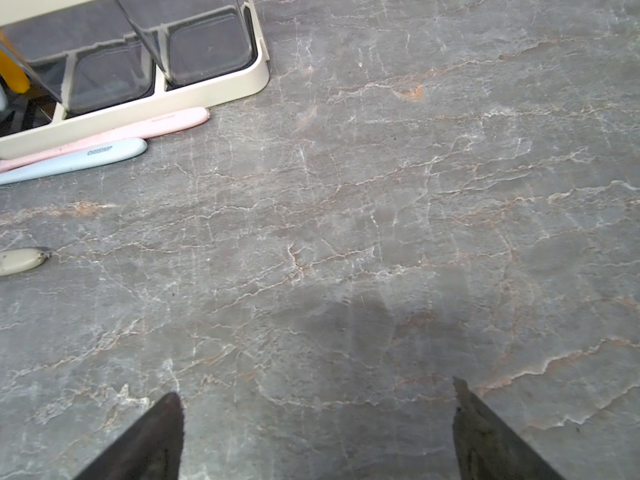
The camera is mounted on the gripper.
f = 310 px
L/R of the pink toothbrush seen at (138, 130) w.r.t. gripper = left
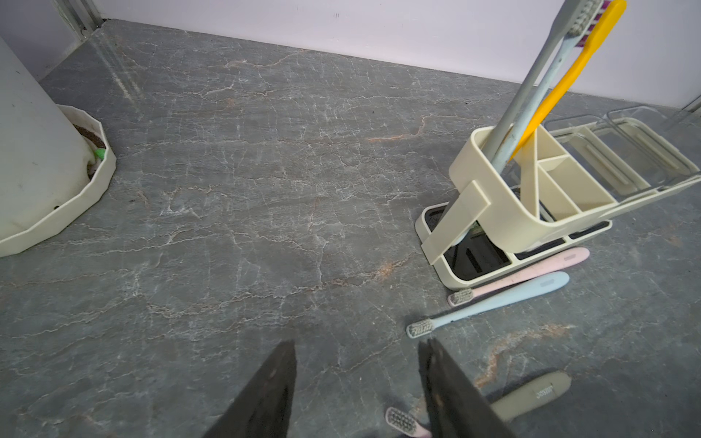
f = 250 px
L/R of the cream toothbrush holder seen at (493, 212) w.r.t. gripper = right
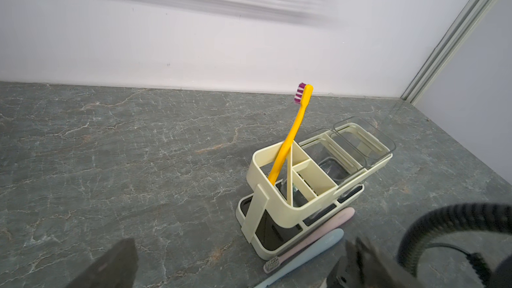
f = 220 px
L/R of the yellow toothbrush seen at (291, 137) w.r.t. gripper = right
